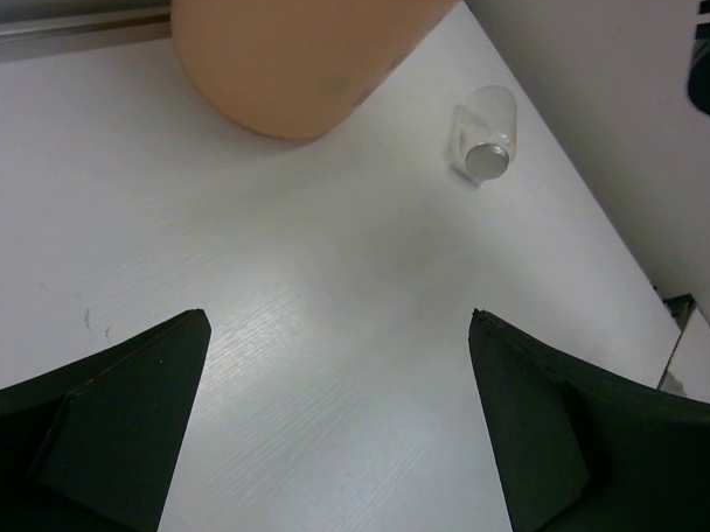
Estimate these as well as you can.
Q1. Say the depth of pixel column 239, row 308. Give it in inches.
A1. 15.5 in

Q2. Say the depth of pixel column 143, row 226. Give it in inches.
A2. 14.8 in

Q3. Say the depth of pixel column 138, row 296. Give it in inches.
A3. 14.0 in

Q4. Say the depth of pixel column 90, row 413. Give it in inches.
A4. 3.4 in

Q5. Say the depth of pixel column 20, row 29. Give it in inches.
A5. 15.4 in

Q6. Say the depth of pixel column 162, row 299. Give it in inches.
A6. 14.4 in

